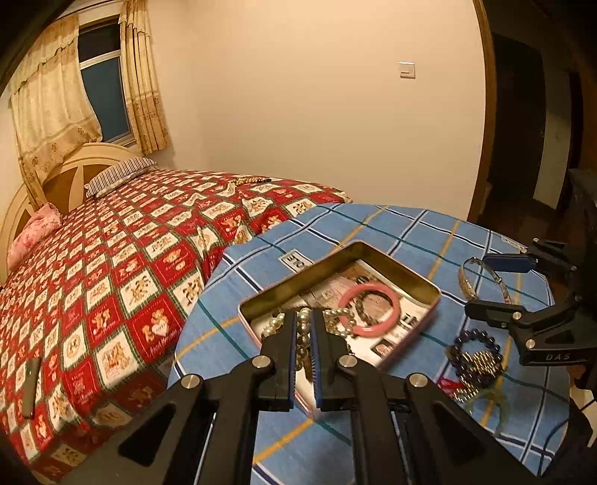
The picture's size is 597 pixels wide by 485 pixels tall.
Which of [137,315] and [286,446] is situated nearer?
[286,446]

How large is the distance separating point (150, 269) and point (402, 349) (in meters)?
0.45

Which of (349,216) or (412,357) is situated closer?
(412,357)

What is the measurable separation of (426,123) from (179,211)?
1228 mm

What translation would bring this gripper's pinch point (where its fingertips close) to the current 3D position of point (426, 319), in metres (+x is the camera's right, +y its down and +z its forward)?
(0.141, 0.035, 0.093)

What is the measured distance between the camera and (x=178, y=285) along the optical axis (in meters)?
0.36

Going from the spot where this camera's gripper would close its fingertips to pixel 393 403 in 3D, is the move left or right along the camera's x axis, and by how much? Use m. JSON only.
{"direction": "right", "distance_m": 0.032}

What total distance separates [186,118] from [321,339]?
254.9cm

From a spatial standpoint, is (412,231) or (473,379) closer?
(473,379)

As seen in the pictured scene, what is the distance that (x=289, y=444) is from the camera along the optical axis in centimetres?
15.8

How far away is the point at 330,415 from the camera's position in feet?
0.60

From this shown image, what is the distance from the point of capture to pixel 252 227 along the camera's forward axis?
0.47 metres

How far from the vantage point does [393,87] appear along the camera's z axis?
91.3cm

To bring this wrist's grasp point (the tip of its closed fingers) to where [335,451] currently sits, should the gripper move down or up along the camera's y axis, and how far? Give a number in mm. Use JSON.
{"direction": "down", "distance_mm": 140}

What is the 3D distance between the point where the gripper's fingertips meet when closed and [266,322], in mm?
156

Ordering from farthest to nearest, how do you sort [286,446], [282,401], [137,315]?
[137,315] > [286,446] > [282,401]

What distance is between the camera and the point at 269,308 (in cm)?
28.4

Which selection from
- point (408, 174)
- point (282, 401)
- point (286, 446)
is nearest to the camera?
point (282, 401)

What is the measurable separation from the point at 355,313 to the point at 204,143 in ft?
8.16

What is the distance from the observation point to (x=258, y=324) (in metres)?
0.27

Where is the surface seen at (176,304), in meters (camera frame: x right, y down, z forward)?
(-0.201, 0.077, 0.326)

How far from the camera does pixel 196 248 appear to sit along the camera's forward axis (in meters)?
0.42

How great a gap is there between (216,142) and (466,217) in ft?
7.30

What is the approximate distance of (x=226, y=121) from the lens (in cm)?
174.2

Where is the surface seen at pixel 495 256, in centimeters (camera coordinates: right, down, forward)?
(18.6, -0.1, 16.1)

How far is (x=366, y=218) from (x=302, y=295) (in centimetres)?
22.0

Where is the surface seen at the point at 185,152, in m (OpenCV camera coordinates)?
(-1.199, -1.087, 1.981)
